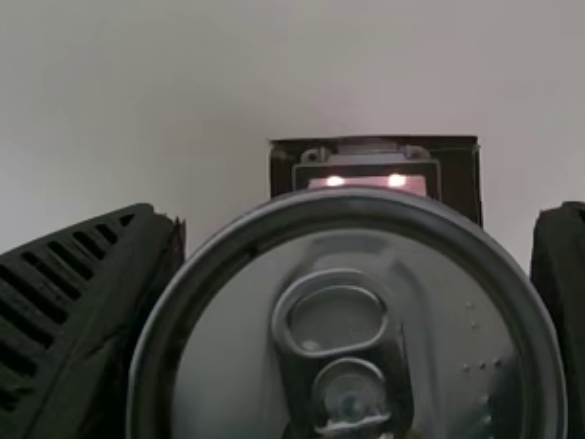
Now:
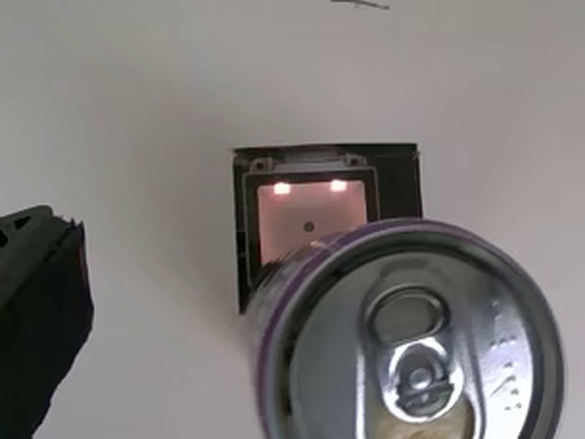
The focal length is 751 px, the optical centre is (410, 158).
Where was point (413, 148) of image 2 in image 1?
[473, 141]
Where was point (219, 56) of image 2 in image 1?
[259, 39]
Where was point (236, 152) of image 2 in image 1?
[273, 144]
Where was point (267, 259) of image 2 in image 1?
hidden
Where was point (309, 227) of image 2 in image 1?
hidden
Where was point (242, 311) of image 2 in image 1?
hidden
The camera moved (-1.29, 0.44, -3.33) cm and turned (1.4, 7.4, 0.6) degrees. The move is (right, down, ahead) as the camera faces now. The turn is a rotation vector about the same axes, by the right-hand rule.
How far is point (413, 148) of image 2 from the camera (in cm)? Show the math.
Same point in image 1: (473, 141)
Lens distortion: small
Corrected for the turn = (473, 141) rotated by (-1.4, -7.4, -0.6) degrees = (376, 159)
Shift in x = 376 - 413 = -37 px
Pixels from centre = 376 - 410 = -34 px
Depth = (focal length × move right - pixels from centre × move ahead) / shift = (751 × (-1.29) - (-34) × (-3.33)) / (-37) = (-968.79 - 113.22) / (-37) = -1082.01 / (-37) = 29.2 cm
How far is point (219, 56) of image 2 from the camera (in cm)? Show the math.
Same point in image 1: (259, 39)
Lens distortion: small
Corrected for the turn = (259, 39) rotated by (-1.4, -7.4, -0.6) degrees = (154, 56)
Shift in x = 154 - 219 = -65 px
Pixels from centre = 154 - 410 = -256 px
Depth = (focal length × move right - pixels from centre × move ahead) / shift = (751 × (-1.29) - (-256) × (-3.33)) / (-65) = (-968.79 - 852.48) / (-65) = -1821.27 / (-65) = 28.0 cm
